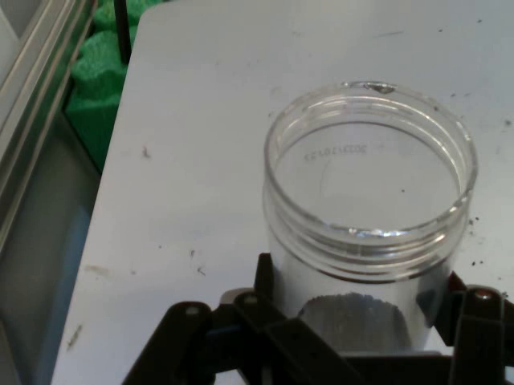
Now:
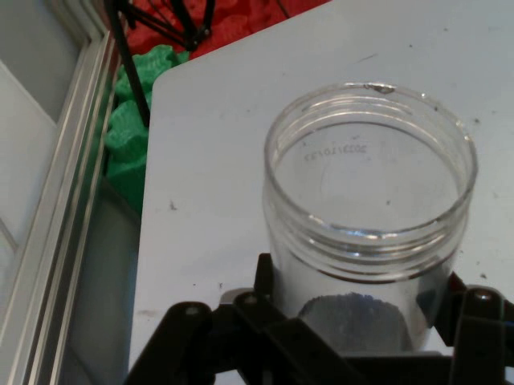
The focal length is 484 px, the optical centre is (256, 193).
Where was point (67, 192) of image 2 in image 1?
[19, 115]
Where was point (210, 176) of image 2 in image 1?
[196, 128]
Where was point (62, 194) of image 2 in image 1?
[12, 116]
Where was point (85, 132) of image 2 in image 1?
[51, 54]
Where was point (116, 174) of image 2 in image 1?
[77, 110]
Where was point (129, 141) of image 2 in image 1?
[100, 75]
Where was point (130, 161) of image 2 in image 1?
[97, 98]
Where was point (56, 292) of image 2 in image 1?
out of view
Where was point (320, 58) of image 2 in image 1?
[339, 24]
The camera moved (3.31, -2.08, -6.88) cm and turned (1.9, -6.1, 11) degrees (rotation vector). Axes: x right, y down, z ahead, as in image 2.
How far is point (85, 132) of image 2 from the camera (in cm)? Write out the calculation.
Match in image 1: (51, 54)
Lens distortion: small
With the camera's turn undone = (51, 54) rotated by (-1.9, 6.1, -11) degrees = (91, 111)
Disparity in y = 111 - 132 = -21 px
Pixels from centre = 111 - 193 = -82 px
Depth = (focal length × move down - pixels from centre × move ahead) / disparity = (484 × (-2.08) - (-82) × (-6.88)) / (-21) = (-1006.72 - 564.16) / (-21) = -1570.88 / (-21) = 74.8 cm
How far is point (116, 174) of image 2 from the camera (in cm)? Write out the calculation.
Match in image 1: (77, 110)
Lens distortion: small
With the camera's turn undone = (77, 110) rotated by (-1.9, 6.1, -11) degrees = (123, 158)
Disparity in y = 158 - 174 = -16 px
Pixels from centre = 158 - 193 = -35 px
Depth = (focal length × move down - pixels from centre × move ahead) / disparity = (484 × (-2.08) - (-35) × (-6.88)) / (-16) = (-1006.72 - 240.8) / (-16) = -1247.52 / (-16) = 78.0 cm
